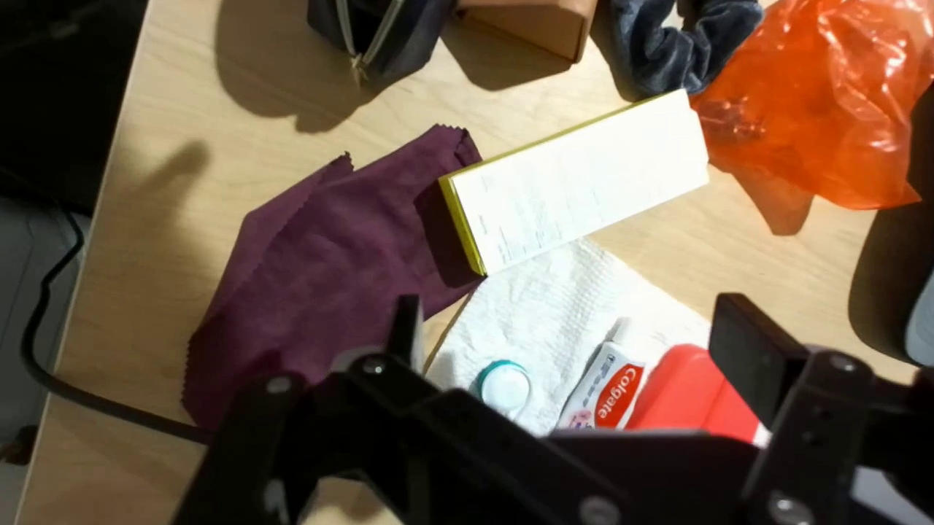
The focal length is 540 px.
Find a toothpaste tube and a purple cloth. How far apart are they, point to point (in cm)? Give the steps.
Toothpaste tube: pixel (599, 393), depth ≈ 30.9 cm
Purple cloth: pixel (336, 269), depth ≈ 27.7 cm
Difference across the image ≈ 16.1 cm
Depth difference = 30.9 − 27.7 = 3.2 cm
Distance = √(difference across the image² + depth difference²) = √(16.1² + 3.2²) = 16.4 cm
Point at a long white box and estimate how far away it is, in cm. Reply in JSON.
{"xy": [583, 181], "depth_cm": 26.6}
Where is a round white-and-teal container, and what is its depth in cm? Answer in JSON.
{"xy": [506, 386], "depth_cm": 30.2}
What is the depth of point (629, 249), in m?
0.313
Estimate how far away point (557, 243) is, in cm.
26.6
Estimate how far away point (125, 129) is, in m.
0.250
